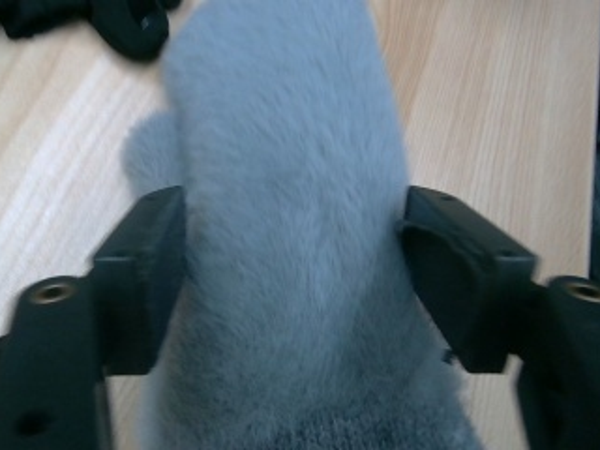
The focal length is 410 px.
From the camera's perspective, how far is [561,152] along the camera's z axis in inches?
7.25

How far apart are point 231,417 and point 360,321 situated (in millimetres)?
34

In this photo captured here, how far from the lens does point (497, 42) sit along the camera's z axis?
0.674 feet

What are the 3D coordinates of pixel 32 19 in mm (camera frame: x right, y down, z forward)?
(-107, -82, 154)

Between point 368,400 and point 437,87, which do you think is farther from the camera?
point 437,87

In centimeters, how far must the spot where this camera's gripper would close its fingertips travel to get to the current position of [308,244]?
1.8

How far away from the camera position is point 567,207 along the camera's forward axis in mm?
173

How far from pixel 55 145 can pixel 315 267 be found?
0.113 m

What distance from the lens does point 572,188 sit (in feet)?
0.582

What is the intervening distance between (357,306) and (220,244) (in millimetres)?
34

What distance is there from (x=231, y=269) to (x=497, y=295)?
0.053 metres

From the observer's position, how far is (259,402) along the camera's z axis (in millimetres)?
85

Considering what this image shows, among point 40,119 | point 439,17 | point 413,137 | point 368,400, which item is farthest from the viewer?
point 439,17

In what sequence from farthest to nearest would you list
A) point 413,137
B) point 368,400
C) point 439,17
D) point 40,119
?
point 439,17 > point 413,137 > point 40,119 > point 368,400

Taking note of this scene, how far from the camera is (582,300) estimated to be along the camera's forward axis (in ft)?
0.228

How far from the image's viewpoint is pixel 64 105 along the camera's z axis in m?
0.150

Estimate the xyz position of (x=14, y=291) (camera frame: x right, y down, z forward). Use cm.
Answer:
(-9.1, 2.1, 12.1)

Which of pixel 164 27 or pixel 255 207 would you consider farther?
pixel 164 27

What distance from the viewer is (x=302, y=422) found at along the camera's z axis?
85 millimetres

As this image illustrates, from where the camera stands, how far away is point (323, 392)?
0.087m

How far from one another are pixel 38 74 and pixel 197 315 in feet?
0.430

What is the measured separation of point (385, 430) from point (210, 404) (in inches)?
1.46

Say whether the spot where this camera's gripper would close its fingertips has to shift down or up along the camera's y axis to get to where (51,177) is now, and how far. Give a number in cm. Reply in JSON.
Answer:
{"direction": "up", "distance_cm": 1.9}

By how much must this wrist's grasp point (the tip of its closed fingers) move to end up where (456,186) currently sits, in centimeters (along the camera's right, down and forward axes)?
(6.1, -1.7, 5.5)

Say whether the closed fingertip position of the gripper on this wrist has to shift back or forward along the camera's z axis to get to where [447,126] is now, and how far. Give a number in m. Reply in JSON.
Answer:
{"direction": "forward", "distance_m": 0.067}

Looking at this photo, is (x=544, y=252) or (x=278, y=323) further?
(x=544, y=252)

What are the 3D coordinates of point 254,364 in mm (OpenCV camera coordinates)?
(-10, 30, 87)
